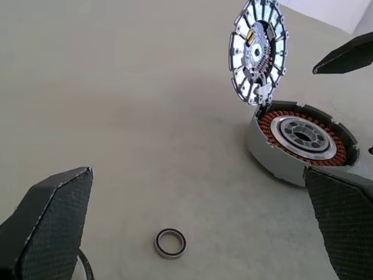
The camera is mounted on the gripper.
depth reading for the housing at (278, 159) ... 24 cm
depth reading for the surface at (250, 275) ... 18 cm
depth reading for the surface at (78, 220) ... 8 cm
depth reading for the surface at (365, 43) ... 26 cm
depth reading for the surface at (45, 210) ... 7 cm
